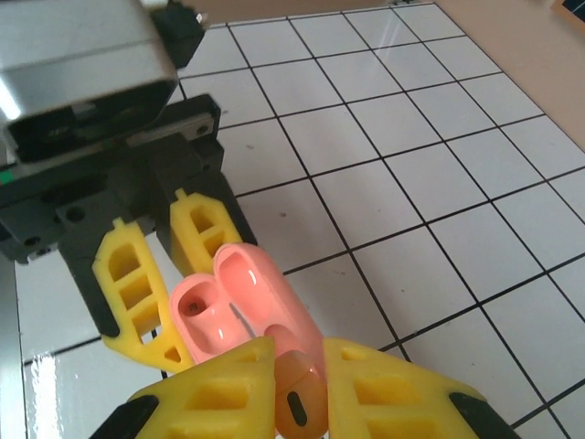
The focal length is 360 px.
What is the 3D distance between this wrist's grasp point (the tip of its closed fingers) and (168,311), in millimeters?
58

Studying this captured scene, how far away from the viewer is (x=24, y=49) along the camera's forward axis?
0.239ft

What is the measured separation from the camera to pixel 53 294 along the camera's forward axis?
31.1 cm

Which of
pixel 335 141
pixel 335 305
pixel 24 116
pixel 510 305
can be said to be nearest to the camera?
pixel 24 116

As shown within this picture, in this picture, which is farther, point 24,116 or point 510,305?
point 510,305

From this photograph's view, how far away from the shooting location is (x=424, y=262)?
1.246ft

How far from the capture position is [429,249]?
390 millimetres

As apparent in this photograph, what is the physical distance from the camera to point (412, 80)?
53.7 centimetres

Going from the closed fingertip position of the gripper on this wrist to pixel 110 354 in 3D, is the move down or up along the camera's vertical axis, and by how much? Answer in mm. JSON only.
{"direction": "down", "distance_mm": 73}

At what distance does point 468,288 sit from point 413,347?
94mm

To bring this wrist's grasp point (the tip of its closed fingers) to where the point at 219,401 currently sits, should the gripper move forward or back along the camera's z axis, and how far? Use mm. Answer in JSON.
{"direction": "back", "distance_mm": 21}

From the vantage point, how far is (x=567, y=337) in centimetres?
35.9

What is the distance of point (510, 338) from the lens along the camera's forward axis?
350mm

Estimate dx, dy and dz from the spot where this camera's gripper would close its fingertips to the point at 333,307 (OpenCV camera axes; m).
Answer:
(0.037, 0.045, 0.248)

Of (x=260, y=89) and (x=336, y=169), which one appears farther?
(x=260, y=89)

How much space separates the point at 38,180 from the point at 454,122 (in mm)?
509

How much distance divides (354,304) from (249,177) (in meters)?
0.177

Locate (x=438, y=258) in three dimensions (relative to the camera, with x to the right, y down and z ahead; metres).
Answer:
(0.156, 0.037, 0.385)

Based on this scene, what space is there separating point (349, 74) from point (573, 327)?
1.357ft

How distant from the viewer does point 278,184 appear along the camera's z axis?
40.5 cm

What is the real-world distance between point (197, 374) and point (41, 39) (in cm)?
7.6

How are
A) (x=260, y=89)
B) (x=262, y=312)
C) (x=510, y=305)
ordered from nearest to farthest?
(x=262, y=312) → (x=510, y=305) → (x=260, y=89)

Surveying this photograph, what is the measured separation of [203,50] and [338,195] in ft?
0.959

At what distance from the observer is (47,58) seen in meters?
0.075

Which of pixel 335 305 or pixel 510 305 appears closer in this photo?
pixel 335 305

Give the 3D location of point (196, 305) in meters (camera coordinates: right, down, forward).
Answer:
(-0.035, 0.030, 0.131)

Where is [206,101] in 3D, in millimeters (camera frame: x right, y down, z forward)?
(-39, -55, 163)
